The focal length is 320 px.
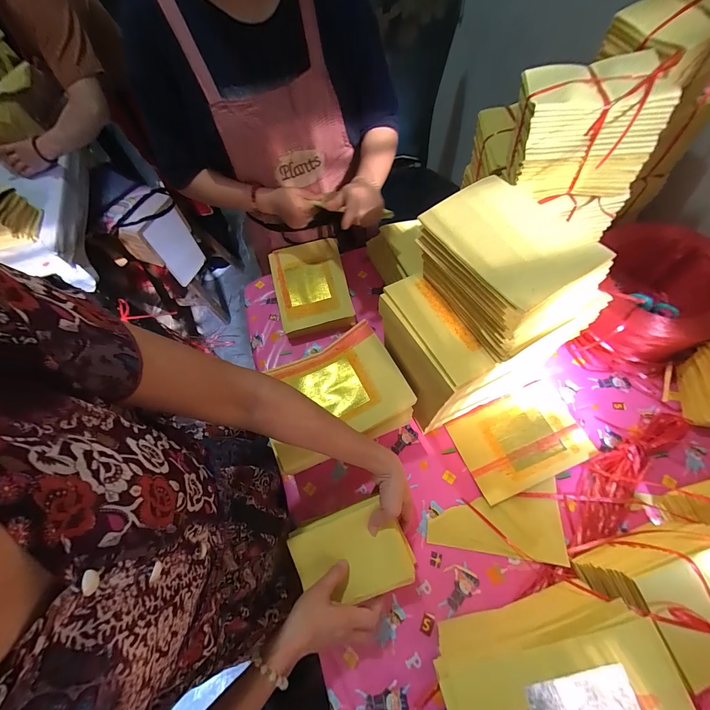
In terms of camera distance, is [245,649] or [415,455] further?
[415,455]

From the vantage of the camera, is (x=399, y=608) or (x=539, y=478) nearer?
(x=399, y=608)

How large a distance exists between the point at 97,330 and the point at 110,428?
70mm

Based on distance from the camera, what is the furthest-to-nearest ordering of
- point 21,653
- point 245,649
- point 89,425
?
1. point 245,649
2. point 89,425
3. point 21,653

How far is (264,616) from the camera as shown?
1.360ft

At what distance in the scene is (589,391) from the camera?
2.092 feet

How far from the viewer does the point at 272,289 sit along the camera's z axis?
0.772 m

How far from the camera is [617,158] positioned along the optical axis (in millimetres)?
437

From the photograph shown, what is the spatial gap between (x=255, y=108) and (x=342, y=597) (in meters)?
0.814

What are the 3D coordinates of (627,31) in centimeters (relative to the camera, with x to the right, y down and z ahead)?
(39.1, -46.4, 45.7)

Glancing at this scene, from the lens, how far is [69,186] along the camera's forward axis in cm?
98.4

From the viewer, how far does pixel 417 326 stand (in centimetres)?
40.2

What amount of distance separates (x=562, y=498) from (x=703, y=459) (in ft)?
0.925

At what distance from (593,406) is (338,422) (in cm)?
53.1

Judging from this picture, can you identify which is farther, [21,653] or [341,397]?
[341,397]

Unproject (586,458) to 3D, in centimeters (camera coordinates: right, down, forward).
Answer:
(41.9, 18.7, 57.6)

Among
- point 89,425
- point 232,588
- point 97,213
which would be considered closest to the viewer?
point 89,425

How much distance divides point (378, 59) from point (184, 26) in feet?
1.582

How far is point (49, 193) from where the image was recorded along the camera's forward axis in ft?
3.060

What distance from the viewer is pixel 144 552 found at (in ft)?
0.703

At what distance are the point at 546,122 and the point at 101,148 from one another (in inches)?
66.92

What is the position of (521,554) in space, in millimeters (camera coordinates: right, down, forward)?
(274, 328, 525)

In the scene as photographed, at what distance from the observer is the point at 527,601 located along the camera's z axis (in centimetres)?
47.2
